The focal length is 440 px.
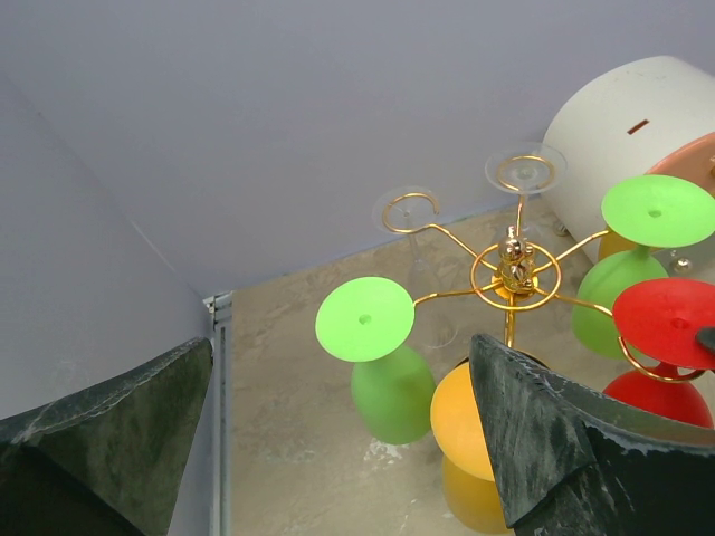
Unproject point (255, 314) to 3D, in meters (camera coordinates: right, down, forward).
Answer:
(-0.187, 0.074, 0.753)

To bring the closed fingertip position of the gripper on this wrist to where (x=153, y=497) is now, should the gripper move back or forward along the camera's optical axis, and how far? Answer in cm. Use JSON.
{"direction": "back", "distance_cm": 4.3}

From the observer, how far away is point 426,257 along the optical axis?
742 millimetres

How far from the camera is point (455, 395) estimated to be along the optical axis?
0.897 feet

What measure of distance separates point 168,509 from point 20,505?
0.056m

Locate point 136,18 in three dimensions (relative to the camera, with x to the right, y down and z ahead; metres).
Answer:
(-0.251, -0.281, 0.476)

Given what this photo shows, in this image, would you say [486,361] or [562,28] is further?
[562,28]

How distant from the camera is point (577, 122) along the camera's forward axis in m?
0.538

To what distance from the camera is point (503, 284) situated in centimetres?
33.4

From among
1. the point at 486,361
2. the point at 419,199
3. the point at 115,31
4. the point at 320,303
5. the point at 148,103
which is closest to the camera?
the point at 486,361

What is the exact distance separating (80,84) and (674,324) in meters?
0.634

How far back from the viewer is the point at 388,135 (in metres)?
0.645

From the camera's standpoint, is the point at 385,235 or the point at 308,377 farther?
the point at 385,235

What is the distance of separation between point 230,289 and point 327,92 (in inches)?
16.01

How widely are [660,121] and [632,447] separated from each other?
1.724 ft

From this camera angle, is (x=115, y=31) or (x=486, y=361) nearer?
(x=486, y=361)

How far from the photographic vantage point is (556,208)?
2.025ft

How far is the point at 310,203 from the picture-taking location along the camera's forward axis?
705 mm

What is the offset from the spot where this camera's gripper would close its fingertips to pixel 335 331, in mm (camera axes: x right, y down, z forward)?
(-12, 19, 176)

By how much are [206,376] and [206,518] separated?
538 millimetres

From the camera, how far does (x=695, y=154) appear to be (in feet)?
1.430

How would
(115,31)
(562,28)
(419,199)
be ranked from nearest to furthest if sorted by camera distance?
(419,199)
(115,31)
(562,28)

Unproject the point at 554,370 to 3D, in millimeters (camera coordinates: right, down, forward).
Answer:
(254, 131, 574)

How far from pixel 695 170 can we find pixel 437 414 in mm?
403

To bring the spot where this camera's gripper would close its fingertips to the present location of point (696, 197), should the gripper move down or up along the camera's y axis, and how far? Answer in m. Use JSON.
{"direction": "up", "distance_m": 0.080}

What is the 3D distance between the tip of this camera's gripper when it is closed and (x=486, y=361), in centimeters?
4.9

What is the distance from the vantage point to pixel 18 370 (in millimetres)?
383
